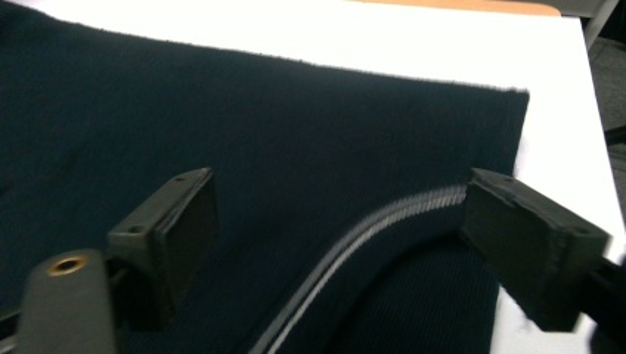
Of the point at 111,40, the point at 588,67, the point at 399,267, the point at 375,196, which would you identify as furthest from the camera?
the point at 111,40

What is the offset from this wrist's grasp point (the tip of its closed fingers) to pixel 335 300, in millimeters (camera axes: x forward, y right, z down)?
(11, 0, 41)

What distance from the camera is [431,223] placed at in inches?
6.13

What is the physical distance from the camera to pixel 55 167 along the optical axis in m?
0.200

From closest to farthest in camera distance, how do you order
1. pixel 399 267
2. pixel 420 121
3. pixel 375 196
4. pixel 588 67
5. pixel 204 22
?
pixel 399 267
pixel 375 196
pixel 420 121
pixel 588 67
pixel 204 22

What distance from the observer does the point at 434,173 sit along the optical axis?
0.180 m

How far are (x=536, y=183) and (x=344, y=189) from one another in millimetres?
105

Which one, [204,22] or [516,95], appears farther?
[204,22]

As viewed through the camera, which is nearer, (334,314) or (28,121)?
(334,314)

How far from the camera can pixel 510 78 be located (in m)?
0.243

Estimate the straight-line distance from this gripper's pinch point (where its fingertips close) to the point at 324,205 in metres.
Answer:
0.060

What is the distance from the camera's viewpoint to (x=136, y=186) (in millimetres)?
187

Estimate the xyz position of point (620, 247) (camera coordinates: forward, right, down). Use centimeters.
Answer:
(14.8, 14.3, 3.3)

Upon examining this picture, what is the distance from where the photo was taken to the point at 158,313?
0.226 ft

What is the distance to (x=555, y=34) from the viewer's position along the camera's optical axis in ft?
0.926

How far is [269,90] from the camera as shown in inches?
9.45

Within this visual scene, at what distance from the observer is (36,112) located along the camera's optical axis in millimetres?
239

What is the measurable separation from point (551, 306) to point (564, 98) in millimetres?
217

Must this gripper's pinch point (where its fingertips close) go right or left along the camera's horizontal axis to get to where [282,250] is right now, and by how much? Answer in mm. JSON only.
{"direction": "left", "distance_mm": 23}

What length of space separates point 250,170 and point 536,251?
149 millimetres

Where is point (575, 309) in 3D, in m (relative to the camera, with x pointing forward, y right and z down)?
(0.068, 0.056, 0.028)

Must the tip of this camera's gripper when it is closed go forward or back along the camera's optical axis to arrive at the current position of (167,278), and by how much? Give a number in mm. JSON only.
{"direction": "back", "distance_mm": 43}

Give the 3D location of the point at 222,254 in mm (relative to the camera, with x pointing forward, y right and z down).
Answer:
(152, -43, 37)

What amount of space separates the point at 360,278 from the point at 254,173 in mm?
90

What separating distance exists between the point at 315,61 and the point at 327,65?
1.3cm

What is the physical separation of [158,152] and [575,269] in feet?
0.684

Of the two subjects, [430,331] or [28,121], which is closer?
[430,331]
